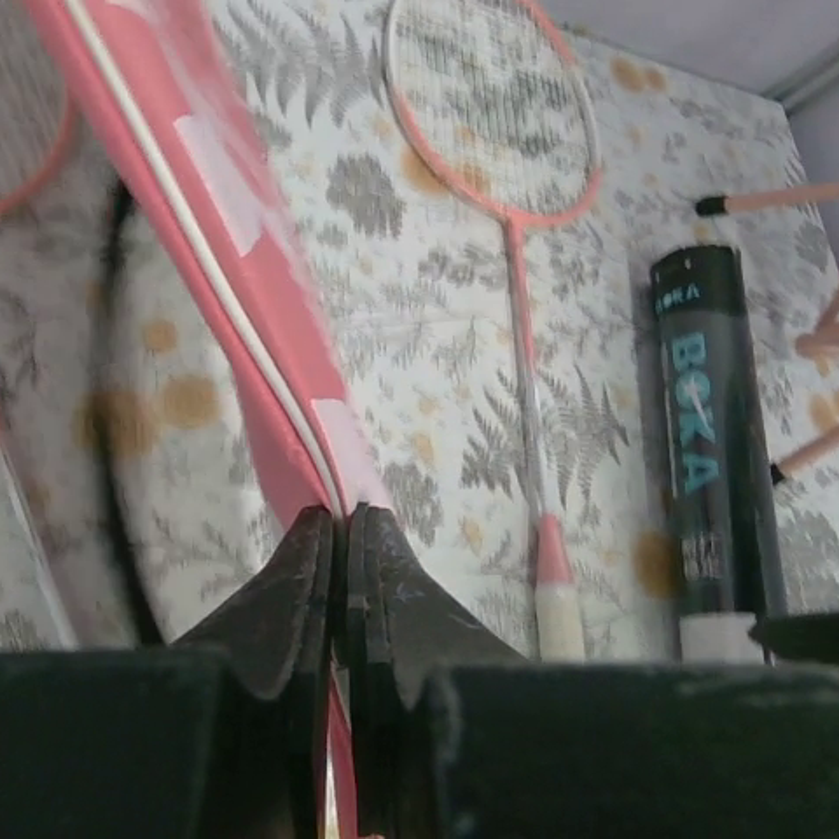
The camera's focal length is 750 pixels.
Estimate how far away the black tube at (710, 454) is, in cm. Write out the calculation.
Actual span ≈ 6.2 cm
Edges: (669, 458), (764, 449)
Span in pixels = √((764 − 669)² + (458 − 449)²) = 95 px
Distance = focal length × actual span ÷ span in pixels = 750 × 6.2 ÷ 95 = 48.9 cm
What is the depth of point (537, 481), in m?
0.487
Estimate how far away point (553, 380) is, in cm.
52.2
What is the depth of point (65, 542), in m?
0.343
